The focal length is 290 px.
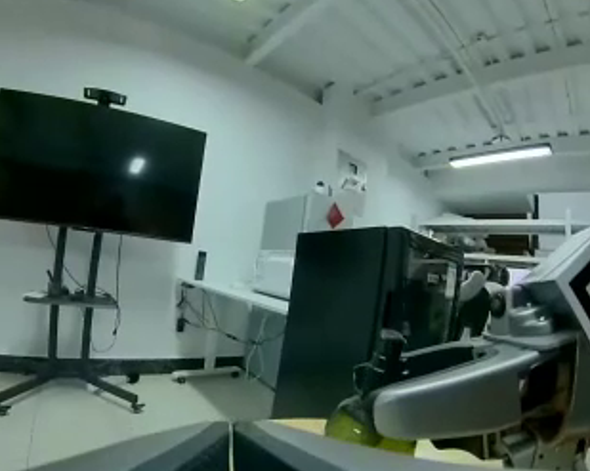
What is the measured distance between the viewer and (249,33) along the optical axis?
3787mm

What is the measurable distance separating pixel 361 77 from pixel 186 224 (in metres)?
3.975

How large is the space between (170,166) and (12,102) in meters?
1.518

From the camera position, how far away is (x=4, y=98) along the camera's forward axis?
1.582 meters

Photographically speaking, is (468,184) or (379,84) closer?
(379,84)

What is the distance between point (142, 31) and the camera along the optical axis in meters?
3.028

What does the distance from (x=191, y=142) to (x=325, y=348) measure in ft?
7.351

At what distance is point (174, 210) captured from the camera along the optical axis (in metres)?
2.466

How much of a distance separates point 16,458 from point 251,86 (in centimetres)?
491.9

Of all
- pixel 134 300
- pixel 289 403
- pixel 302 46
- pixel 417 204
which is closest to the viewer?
pixel 289 403

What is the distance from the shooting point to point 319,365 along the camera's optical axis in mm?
1225

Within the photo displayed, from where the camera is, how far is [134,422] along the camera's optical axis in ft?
6.361

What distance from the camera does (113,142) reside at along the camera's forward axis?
215.7cm

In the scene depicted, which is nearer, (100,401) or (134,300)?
(100,401)

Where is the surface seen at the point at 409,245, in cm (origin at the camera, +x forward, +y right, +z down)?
(110.2, 43.9, 3.1)

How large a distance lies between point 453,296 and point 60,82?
3999 mm

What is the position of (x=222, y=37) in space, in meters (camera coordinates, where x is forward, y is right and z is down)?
(3.768, -0.947, -2.931)

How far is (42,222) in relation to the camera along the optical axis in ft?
5.867

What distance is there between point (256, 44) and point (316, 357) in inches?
165.13

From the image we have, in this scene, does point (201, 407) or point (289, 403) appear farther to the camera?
point (201, 407)

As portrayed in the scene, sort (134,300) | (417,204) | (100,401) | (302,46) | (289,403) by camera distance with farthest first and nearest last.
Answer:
(417,204), (302,46), (134,300), (100,401), (289,403)

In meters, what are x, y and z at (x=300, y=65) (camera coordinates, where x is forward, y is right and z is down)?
(4.524, 0.162, -2.793)

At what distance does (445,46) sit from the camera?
3.640 meters
